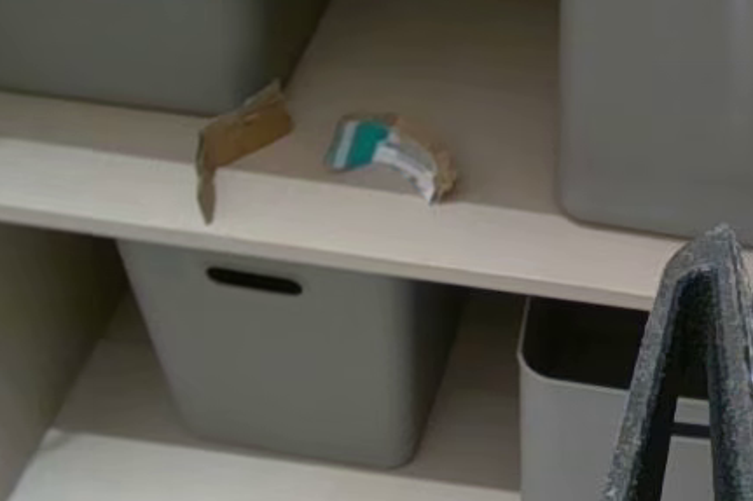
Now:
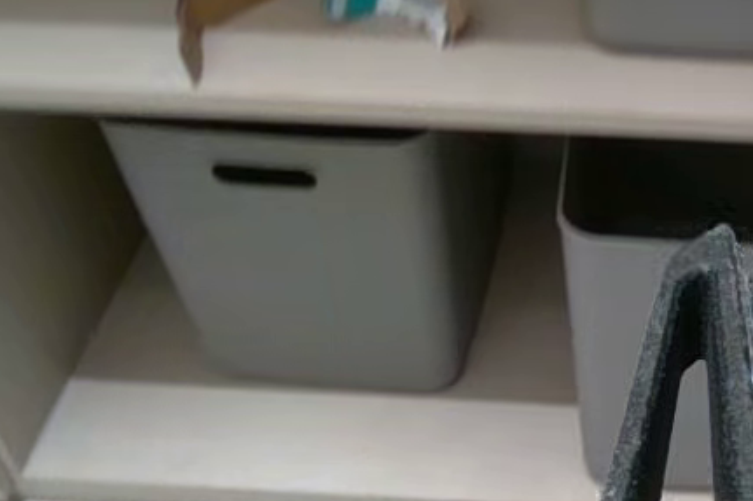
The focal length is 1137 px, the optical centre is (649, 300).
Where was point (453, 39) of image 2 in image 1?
[440, 198]
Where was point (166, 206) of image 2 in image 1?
[161, 298]
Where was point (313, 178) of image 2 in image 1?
[299, 287]
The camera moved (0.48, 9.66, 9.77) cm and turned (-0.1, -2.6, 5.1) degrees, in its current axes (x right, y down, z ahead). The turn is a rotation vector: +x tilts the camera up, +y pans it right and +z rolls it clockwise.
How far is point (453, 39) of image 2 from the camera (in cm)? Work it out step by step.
Same point in image 1: (440, 198)
Lens distortion: small
Without the rotation = (440, 198) rotated by (0.1, 2.6, -5.1) degrees = (485, 213)
Parallax in y = 213 − 39 = 174 px
Pixels from centre = 213 − 300 = -87 px
Depth = (focal length × move down − pixels from centre × move ahead) / parallax = (1137 × 9.66 − (-87) × 9.77) / 174 = (10983.42 − (-849.99)) / 174 = 11833.41 / 174 = 68.0 cm
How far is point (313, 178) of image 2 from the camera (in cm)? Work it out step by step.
Same point in image 1: (299, 287)
Lens distortion: small
Without the rotation = (299, 287) rotated by (0.1, 2.6, -5.1) degrees = (355, 314)
Parallax in y = 314 − 178 = 136 px
Pixels from centre = 314 − 300 = 14 px
Depth = (focal length × move down − pixels from centre × move ahead) / parallax = (1137 × 9.66 − 14 × 9.77) / 136 = (10983.42 − 136.78) / 136 = 10846.64 / 136 = 79.8 cm
